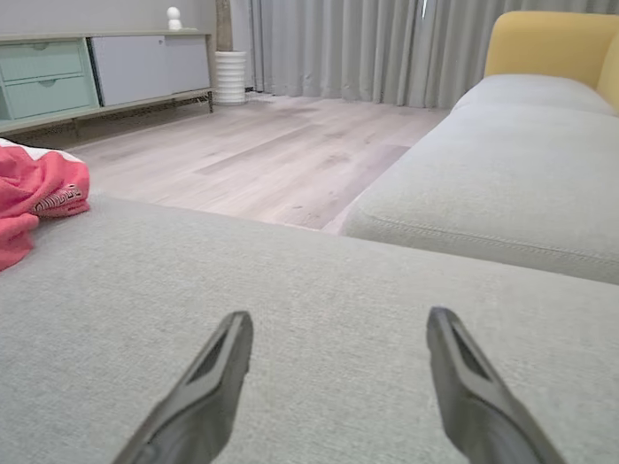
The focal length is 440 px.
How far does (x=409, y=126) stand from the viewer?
9.439ft

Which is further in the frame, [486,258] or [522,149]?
[522,149]

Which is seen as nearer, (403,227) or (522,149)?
(403,227)

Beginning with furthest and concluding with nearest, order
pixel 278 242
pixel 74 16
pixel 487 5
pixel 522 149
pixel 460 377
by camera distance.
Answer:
pixel 487 5 > pixel 74 16 > pixel 522 149 > pixel 278 242 > pixel 460 377

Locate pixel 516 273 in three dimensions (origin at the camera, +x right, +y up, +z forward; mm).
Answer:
(183, -36, 375)

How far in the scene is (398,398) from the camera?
220mm

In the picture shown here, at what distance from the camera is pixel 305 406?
0.216 meters

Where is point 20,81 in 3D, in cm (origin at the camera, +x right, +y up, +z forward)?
(-122.9, 63.5, 198.4)

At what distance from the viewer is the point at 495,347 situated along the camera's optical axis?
0.849 ft

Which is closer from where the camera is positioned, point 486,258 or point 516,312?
point 516,312

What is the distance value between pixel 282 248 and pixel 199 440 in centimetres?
32.8

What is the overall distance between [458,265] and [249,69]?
13.134 ft

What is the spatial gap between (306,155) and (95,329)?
195.6 cm

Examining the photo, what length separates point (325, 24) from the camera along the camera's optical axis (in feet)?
12.156

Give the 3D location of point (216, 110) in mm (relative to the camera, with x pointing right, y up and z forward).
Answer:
(-653, 851, 3254)

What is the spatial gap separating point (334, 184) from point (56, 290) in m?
1.506

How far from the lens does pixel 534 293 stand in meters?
0.329

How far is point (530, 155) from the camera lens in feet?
2.517

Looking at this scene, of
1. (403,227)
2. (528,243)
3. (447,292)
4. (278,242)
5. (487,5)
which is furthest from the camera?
(487,5)

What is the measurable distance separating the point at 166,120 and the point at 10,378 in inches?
111.48

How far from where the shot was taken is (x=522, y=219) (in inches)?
21.71

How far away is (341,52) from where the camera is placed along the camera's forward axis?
12.242ft

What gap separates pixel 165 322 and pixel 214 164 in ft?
5.912
